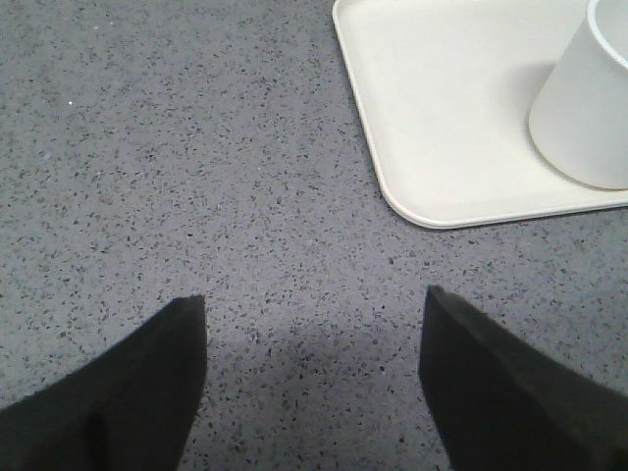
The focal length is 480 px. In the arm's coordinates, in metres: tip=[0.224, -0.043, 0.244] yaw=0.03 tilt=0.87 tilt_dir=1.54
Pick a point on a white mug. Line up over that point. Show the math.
White mug: pixel (579, 112)
Going straight down, the gripper lands at: (282, 418)
Error right in the image ≈ 0.154 m
Error up in the image ≈ 0.156 m
Image right, in the arm's axes = (cos(yaw), sin(yaw)) = (cos(0.03), sin(0.03)) = (1.000, 0.030)
Image up, in the arm's axes = (-sin(yaw), cos(yaw)) = (-0.030, 1.000)
Move = error right * image right + error up * image up = 0.154 * (1.000, 0.030) + 0.156 * (-0.030, 1.000) = (0.149, 0.161) m
Goal = tip + move = (0.224, -0.043) + (0.149, 0.161) = (0.373, 0.118) m
Distance to move = sqrt(0.149^2 + 0.161^2) = 0.219 m
Lined up already (within 0.02 m)? 0.219 >= 0.02, so no
